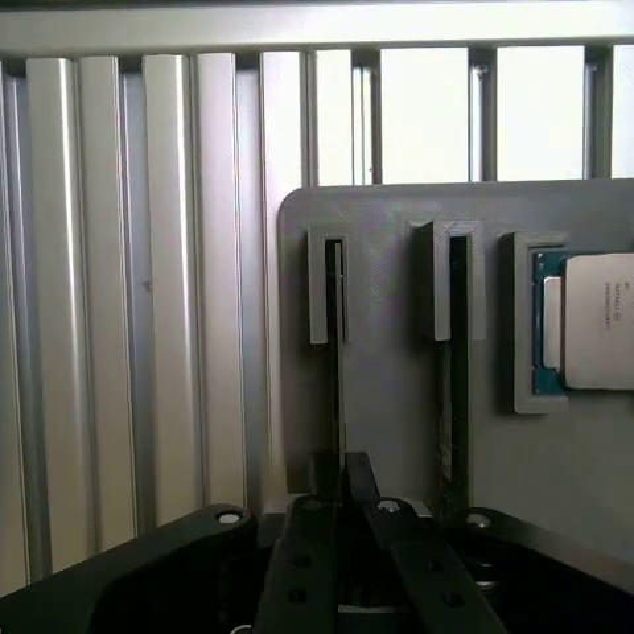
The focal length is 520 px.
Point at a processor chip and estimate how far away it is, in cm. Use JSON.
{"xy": [622, 321], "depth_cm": 15.8}
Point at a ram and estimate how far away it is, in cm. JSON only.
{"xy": [337, 346], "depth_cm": 16.0}
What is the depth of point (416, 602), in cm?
7.3
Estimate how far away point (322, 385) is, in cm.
17.9
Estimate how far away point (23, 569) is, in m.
0.187
